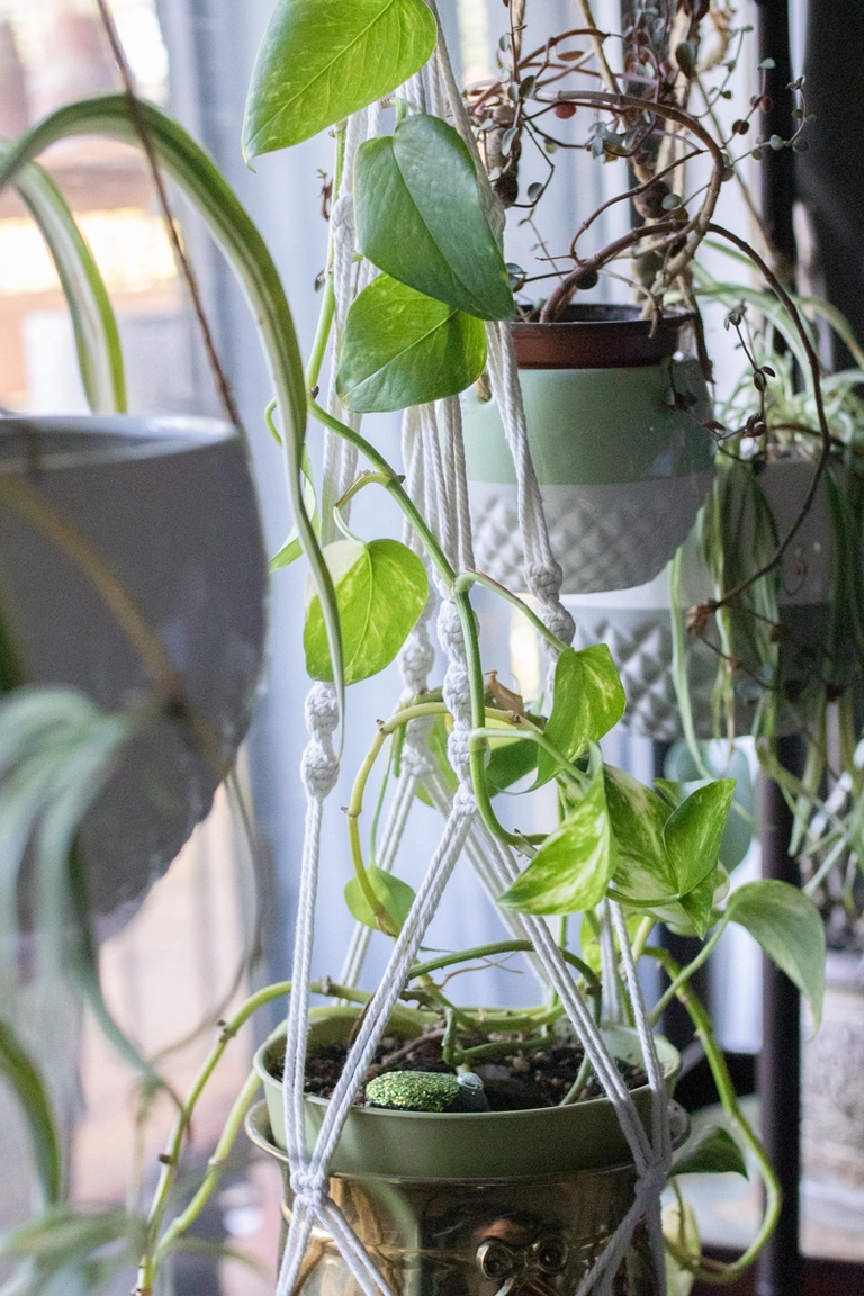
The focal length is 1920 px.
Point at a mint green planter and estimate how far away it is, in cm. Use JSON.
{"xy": [469, 1128], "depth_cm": 71.5}
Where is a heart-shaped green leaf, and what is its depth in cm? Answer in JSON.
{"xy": [429, 216], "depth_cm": 70.1}
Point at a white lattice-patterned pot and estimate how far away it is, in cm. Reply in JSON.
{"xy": [595, 449], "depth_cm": 88.5}
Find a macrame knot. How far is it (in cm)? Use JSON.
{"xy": [320, 741], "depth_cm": 74.2}
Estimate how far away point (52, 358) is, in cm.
92.7
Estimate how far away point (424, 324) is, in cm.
74.2
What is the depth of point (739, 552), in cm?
104.3
